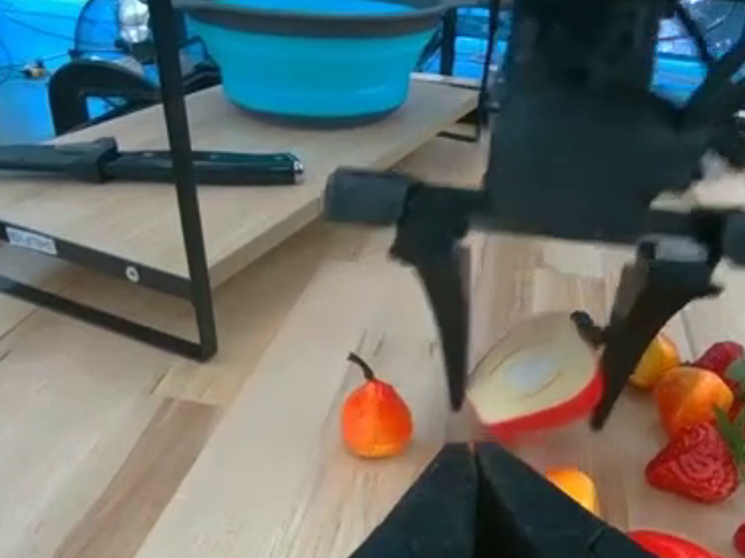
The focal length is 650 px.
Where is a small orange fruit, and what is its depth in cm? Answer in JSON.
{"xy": [691, 391], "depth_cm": 29.0}
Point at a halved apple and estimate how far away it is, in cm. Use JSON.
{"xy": [534, 383], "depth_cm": 26.4}
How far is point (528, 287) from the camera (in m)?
0.40
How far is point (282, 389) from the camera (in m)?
0.31
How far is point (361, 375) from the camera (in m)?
0.32
